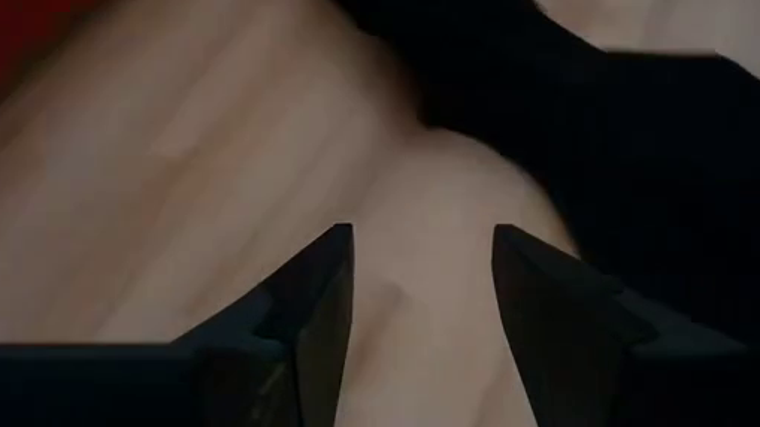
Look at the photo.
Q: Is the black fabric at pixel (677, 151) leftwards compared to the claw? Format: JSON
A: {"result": false}
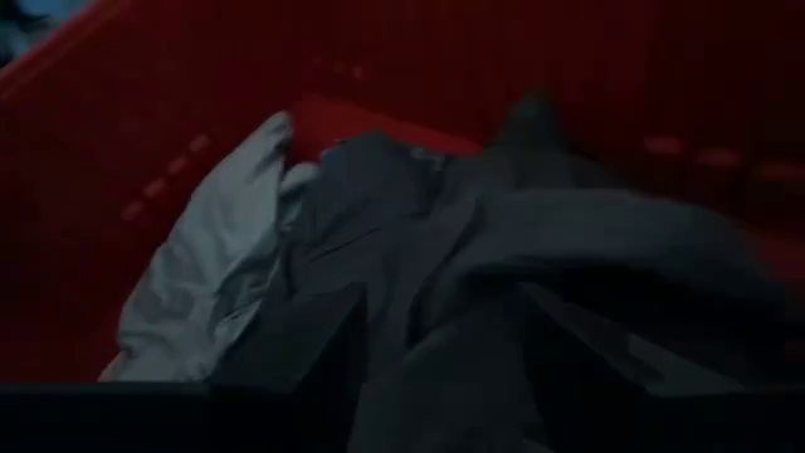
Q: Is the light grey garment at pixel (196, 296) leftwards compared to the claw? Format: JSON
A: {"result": true}
